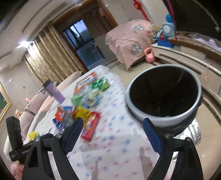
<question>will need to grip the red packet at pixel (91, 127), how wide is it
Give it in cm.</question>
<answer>2.9cm</answer>
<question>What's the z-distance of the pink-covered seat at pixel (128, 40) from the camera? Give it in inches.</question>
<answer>48.9in or so.</answer>
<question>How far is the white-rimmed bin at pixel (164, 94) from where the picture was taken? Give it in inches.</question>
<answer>Maybe 10.8in.</answer>
